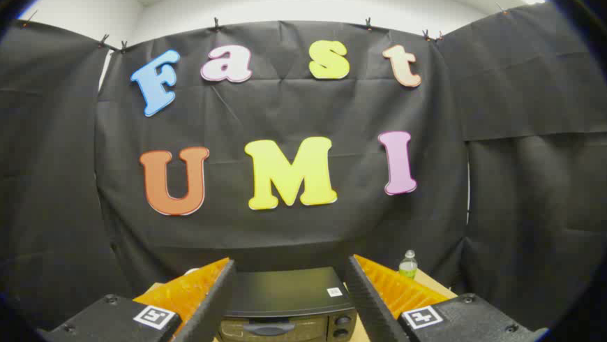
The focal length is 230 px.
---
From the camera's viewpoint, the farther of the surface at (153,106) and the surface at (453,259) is the surface at (453,259).
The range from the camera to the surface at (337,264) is 85.4cm.
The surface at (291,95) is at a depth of 88.7cm.
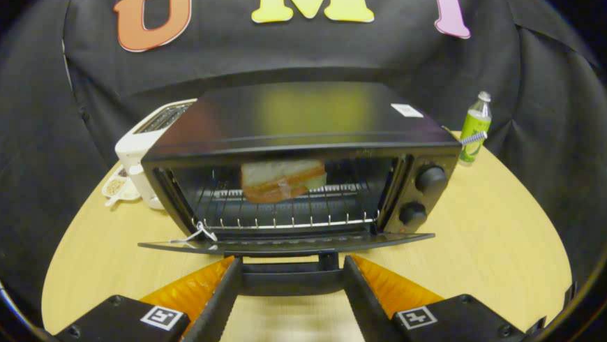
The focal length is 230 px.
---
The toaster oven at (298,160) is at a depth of 17.0cm.
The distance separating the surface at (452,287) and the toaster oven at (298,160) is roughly 27.9cm.
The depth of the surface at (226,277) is 11.2cm.
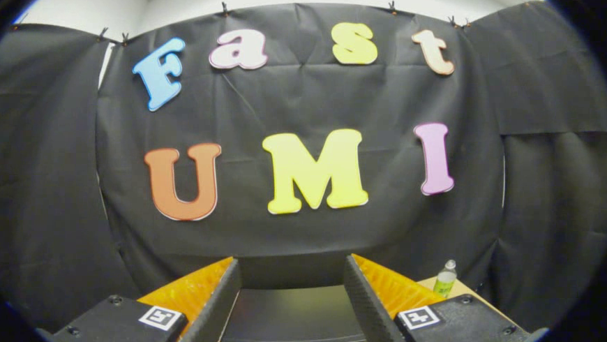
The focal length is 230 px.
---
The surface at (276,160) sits 73.2cm from the camera.
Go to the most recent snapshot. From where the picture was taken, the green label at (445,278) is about 44.7cm away.
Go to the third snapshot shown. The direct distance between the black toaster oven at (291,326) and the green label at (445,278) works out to 42.7cm.
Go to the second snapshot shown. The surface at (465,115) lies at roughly 65.5cm from the camera.
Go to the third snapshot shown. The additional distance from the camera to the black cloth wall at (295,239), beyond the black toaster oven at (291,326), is 38.1cm.
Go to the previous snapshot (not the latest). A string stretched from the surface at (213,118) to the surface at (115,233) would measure 31.8cm.
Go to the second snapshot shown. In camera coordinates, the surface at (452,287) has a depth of 20.7cm.
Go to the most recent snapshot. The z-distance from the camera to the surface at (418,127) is 75.4cm.
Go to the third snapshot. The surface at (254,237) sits 69.8cm from the camera.
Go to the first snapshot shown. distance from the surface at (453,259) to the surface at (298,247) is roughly 86.8cm
